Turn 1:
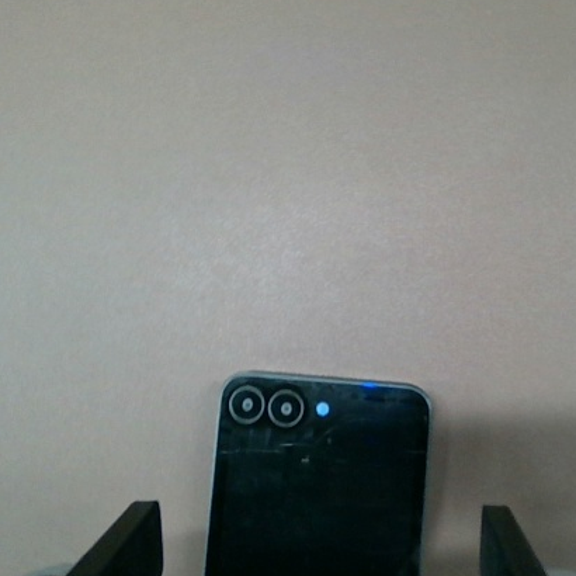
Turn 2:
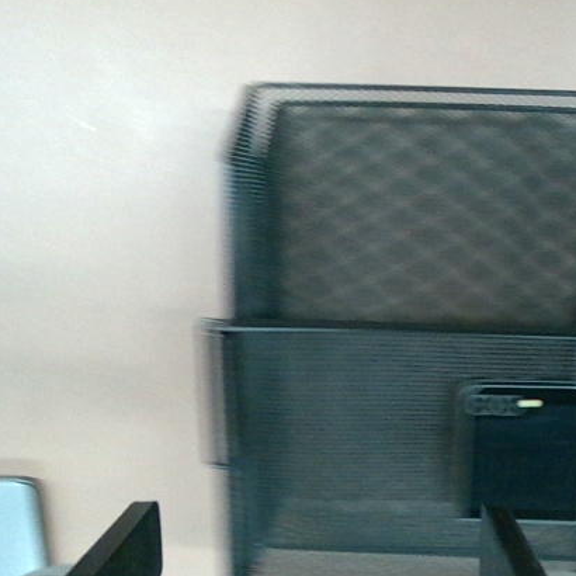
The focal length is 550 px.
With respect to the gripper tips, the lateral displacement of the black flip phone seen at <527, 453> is 4 in right.
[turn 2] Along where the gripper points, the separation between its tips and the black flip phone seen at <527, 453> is 5 in.
